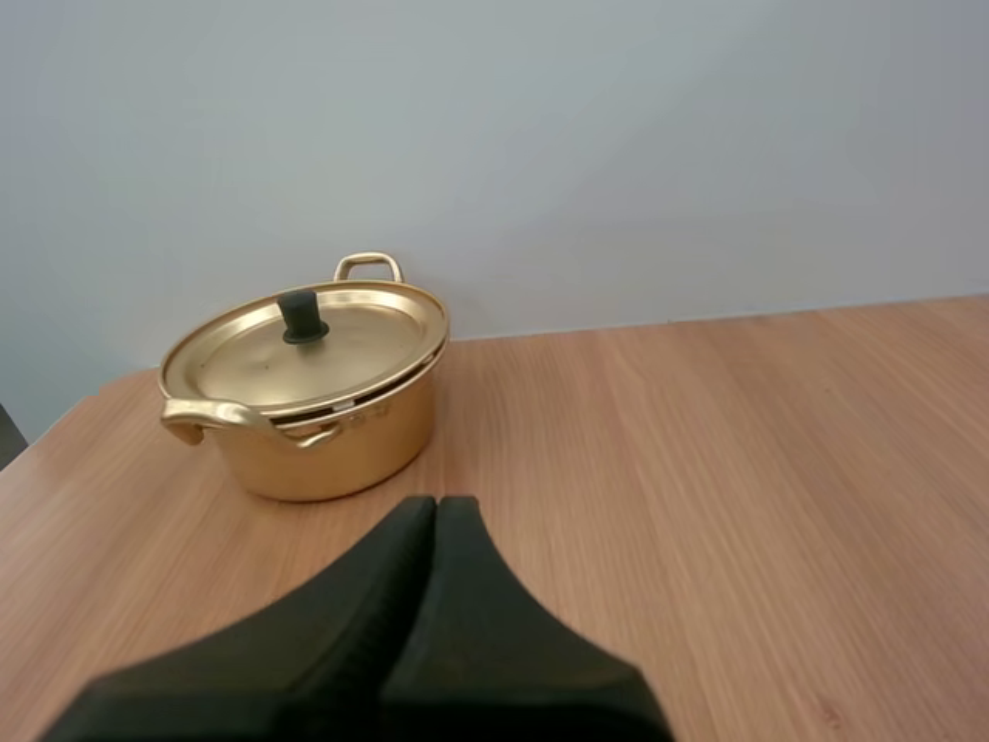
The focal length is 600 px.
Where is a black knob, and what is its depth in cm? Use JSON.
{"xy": [300, 308], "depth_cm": 35.0}
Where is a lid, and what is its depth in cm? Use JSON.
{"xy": [311, 348], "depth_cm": 34.7}
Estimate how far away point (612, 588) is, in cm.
27.4
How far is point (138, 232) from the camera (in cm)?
45.9
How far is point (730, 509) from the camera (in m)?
0.310
